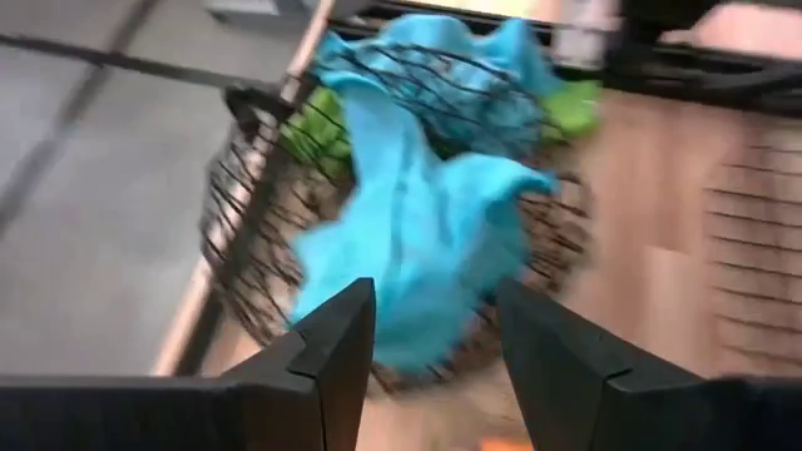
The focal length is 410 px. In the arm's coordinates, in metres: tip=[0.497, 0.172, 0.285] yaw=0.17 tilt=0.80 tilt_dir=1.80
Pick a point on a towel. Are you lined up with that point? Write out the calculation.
Towel: pixel (432, 357)
Spot straight below the gripper: (436, 385)
Gap right in the picture ≈ -0.003 m
Gap up in the picture ≈ 0.014 m
Picture right, in the arm's axes = (cos(yaw), sin(yaw)) = (cos(0.17), sin(0.17)) = (0.986, 0.169)
Picture up, in the arm's axes = (-sin(yaw), cos(yaw)) = (-0.169, 0.986)
Move = gap right × picture right + gap up × picture up = -0.003 × (0.986, 0.169) + 0.014 × (-0.169, 0.986) = (-0.005, 0.013) m
Target = tip + move = (0.497, 0.172) + (-0.005, 0.013) = (0.492, 0.185) m
Length of the move = √((-0.005)² + 0.013²) = 0.014 m
Lined up (within 0.02 m)? 0.014 < 0.02, so yes
